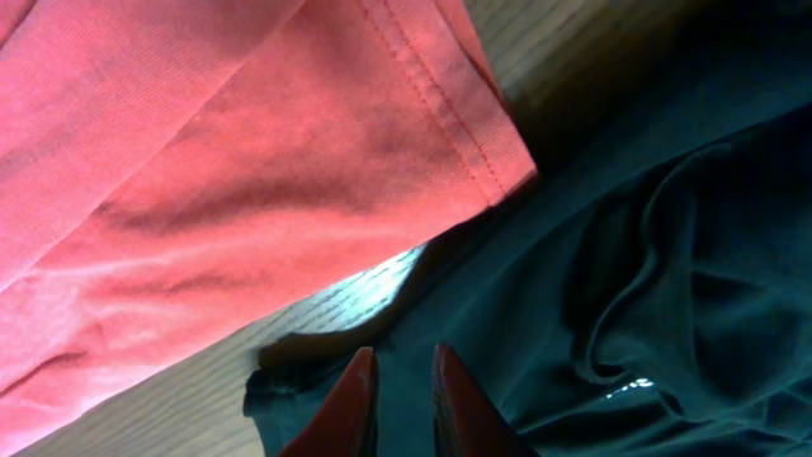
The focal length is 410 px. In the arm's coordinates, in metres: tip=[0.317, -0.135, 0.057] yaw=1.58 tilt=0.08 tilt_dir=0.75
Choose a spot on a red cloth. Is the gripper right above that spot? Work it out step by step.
Red cloth: at (251, 140)
Where the gripper would land: (394, 244)
Gap right in the picture ≈ -0.046 m
Gap up in the picture ≈ 0.038 m
Picture right, in the arm's axes = (cos(yaw), sin(yaw)) = (cos(1.58), sin(1.58)) = (-0.009, 1.000)
Picture up, in the arm's axes = (-sin(yaw), cos(yaw)) = (-1.000, -0.009)
Move = gap right × picture right + gap up × picture up = -0.046 × (-0.009, 1.000) + 0.038 × (-1.000, -0.009) = (-0.038, -0.046) m
Target = tip + move = (0.317, -0.135) + (-0.038, -0.046) = (0.279, -0.181) m
Length of the move = √((-0.038)² + (-0.046)²) = 0.060 m
Lined up (within 0.02 m)? 0.060 ≥ 0.02, so no
